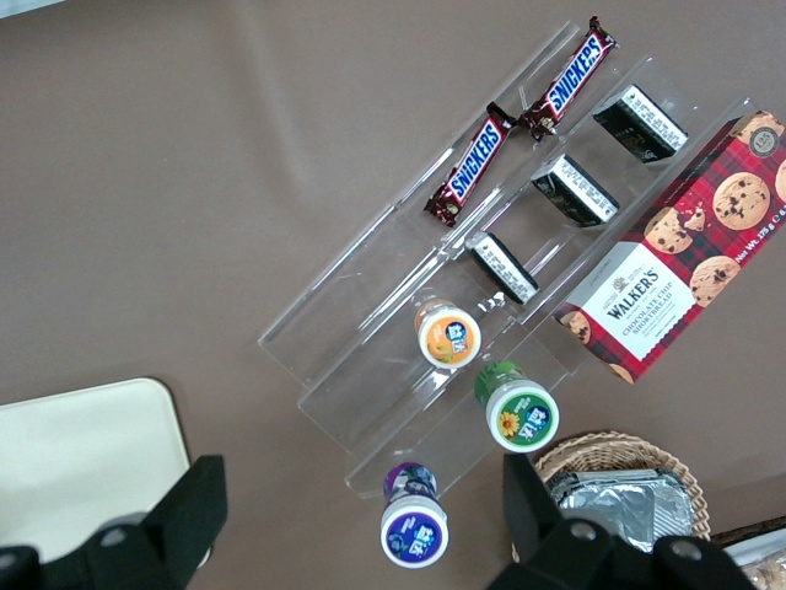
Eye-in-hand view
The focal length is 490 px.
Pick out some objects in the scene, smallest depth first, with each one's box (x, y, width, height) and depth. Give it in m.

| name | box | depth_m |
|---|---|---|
| chocolate bar | [532, 154, 87, 73] | 0.423 |
| chocolate bar | [593, 85, 95, 78] | 0.432 |
| chocolate bar | [467, 231, 72, 74] | 0.435 |
| chocolate bar | [518, 16, 99, 125] | 0.511 |
| chocolate bar | [424, 102, 93, 125] | 0.520 |
| woven wicker basket | [535, 431, 175, 110] | 0.576 |
| clear plastic tray | [260, 22, 493, 480] | 0.587 |

